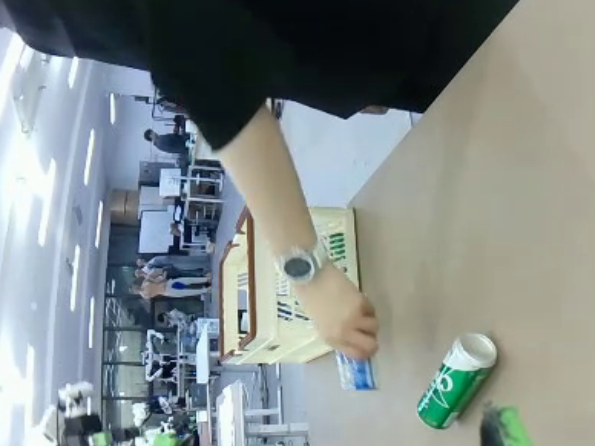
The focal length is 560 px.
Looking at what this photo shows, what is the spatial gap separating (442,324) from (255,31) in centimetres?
44.2

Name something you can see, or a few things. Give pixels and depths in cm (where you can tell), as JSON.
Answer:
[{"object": "basket", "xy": [269, 337], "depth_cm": 91.9}, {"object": "blue can", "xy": [358, 368]}, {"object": "green can", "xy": [454, 380], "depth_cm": 58.2}]

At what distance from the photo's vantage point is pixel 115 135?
17.715 feet

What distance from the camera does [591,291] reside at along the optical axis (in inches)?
17.79

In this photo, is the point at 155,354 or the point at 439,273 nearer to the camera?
the point at 439,273

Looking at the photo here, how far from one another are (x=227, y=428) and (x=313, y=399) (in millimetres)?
2393

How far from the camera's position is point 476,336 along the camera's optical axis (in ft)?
1.940

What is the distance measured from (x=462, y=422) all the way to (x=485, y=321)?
0.135 meters

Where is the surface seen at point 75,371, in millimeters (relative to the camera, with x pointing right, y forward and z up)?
(-2139, 4889, -1368)

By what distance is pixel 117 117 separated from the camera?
5.417 m

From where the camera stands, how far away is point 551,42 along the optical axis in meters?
0.521

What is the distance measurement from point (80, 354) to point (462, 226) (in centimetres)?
510.3

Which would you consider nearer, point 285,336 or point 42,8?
point 42,8

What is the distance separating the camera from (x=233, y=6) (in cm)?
61.8

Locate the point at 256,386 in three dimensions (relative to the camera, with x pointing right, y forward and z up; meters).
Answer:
(-0.349, 4.441, -1.346)

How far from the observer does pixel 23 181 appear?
4120 millimetres

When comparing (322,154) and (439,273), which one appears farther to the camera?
(322,154)

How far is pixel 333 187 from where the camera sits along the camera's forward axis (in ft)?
11.271
